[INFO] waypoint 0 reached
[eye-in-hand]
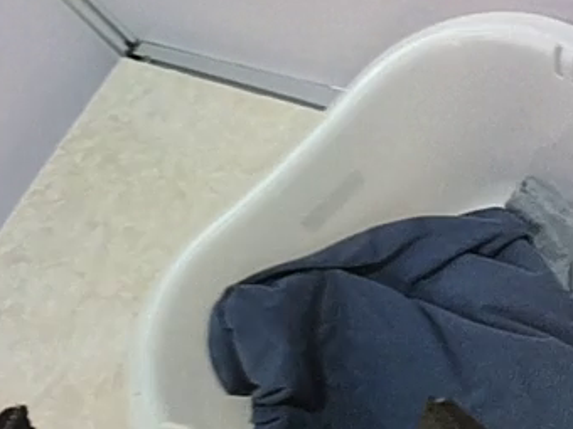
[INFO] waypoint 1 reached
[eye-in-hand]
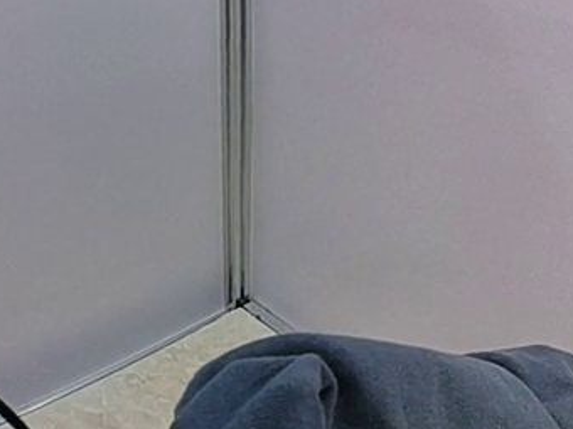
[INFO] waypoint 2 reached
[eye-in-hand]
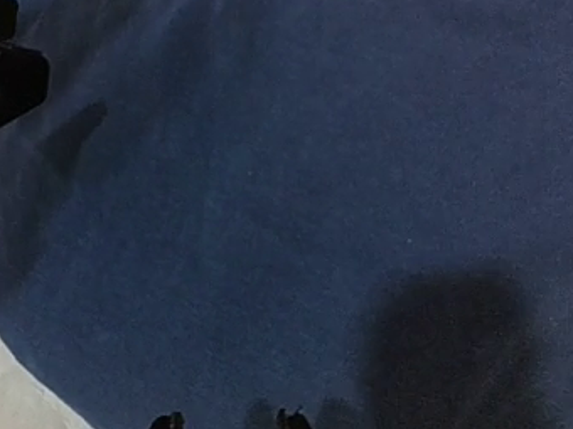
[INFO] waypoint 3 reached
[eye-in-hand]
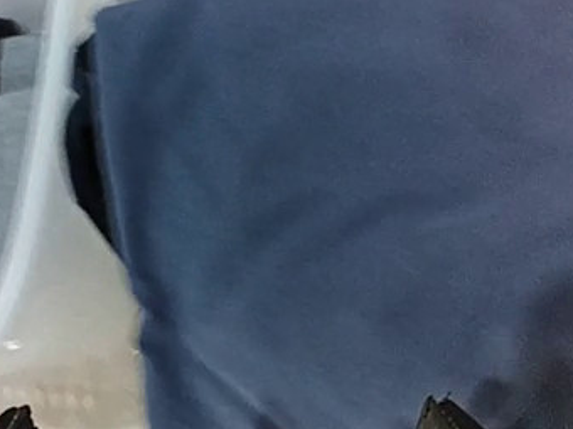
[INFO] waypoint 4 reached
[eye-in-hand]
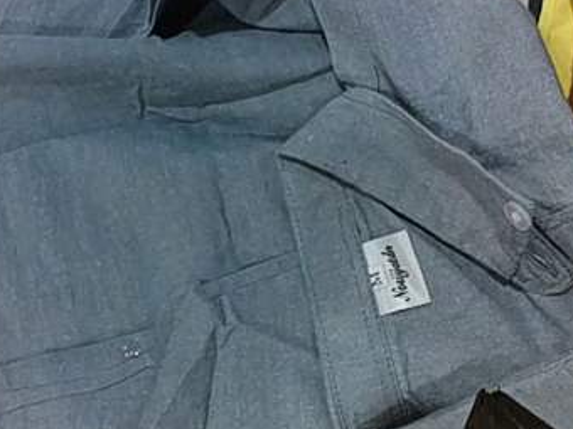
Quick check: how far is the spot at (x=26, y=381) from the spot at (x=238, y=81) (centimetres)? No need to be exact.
18

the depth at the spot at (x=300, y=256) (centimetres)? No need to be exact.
26

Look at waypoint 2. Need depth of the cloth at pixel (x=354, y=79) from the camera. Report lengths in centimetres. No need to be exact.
16

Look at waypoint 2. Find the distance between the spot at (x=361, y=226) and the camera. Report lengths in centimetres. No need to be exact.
15

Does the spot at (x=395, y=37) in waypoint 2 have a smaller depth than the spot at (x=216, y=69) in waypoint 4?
yes

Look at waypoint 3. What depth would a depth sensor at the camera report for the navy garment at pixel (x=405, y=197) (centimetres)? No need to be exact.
18

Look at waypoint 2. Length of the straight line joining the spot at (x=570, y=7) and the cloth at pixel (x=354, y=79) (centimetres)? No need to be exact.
6

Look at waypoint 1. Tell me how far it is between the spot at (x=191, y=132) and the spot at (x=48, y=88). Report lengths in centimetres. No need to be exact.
22

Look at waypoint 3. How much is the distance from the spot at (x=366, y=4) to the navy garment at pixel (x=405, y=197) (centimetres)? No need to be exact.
7

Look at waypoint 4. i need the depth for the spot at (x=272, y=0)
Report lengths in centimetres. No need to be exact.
27

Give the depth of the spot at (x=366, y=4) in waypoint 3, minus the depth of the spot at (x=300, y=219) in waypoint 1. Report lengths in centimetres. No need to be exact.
-59

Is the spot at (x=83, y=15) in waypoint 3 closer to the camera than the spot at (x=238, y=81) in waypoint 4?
yes

